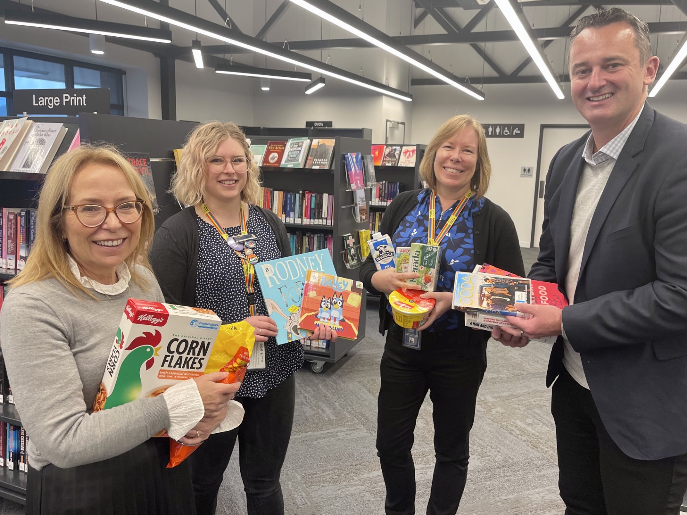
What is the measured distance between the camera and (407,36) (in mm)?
9836

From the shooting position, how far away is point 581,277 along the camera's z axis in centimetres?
151

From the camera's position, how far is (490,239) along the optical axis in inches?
83.4

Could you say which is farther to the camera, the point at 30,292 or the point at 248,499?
the point at 248,499

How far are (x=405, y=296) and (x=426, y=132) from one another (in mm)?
11847

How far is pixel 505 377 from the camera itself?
4.74 metres

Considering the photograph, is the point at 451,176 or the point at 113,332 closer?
the point at 113,332

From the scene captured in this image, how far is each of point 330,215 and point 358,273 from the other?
672 millimetres

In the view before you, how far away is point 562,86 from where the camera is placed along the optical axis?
451 inches

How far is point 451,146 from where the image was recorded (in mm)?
2130

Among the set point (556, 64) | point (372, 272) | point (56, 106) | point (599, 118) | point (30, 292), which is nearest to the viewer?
point (30, 292)

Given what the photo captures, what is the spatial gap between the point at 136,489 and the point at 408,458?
4.44ft

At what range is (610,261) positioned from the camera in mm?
1421

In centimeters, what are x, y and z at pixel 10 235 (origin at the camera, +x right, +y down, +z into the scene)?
(-164, -11, 261)

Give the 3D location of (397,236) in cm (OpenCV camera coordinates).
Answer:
(23, -9, 226)

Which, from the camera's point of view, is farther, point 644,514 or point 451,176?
point 451,176

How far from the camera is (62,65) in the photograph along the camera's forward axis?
9241mm

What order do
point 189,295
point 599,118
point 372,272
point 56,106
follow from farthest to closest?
point 56,106 → point 372,272 → point 189,295 → point 599,118

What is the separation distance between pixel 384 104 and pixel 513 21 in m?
7.29

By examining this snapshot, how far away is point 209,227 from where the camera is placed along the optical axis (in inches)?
76.9

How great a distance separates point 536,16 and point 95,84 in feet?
30.0

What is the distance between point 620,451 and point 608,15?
1191 millimetres

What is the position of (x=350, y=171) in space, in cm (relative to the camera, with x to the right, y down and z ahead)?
(6, -77, 469)
